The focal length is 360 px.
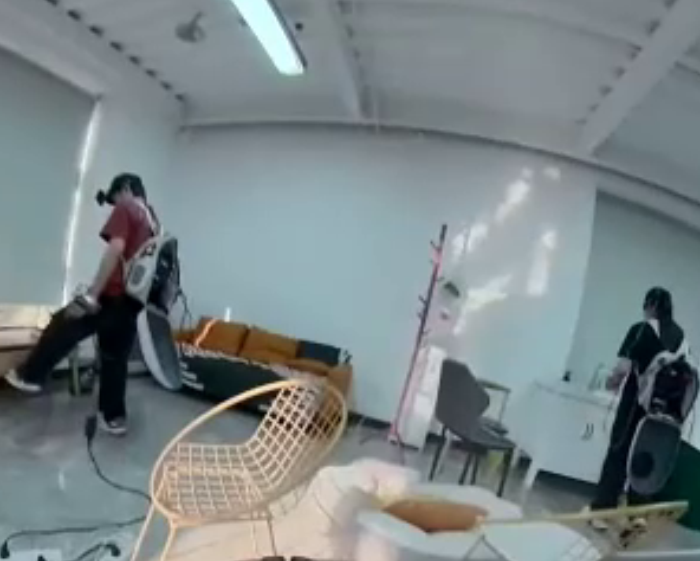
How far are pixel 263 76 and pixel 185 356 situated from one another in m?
2.634

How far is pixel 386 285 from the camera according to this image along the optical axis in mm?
3298

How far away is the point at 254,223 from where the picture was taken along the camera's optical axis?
3.601m

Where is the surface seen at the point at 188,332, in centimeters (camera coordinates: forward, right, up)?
(327.9, -158.7, -46.5)

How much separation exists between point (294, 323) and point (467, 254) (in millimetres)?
1683

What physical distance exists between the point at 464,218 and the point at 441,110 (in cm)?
100.0

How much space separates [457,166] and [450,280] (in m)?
1.038

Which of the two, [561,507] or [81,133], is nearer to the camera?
[561,507]

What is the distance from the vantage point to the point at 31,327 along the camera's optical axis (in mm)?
2383

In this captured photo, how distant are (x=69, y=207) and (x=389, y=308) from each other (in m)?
3.056

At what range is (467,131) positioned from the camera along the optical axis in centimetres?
322.2

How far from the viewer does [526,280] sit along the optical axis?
10.148ft

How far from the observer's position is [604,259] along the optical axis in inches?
120.14

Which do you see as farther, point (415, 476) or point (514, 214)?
point (514, 214)

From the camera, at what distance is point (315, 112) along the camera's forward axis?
3472mm

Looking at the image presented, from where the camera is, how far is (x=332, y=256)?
3.421 metres

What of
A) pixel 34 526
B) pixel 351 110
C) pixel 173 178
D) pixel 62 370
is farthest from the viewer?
pixel 173 178

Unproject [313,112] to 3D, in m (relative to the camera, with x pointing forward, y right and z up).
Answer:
(3.478, -0.309, 1.629)

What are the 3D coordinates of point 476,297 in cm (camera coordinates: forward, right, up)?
(314.2, 109.5, -11.6)

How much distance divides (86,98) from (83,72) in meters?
0.243

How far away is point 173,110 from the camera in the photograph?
143.21 inches

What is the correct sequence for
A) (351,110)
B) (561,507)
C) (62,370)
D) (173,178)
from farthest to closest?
1. (173,178)
2. (351,110)
3. (62,370)
4. (561,507)
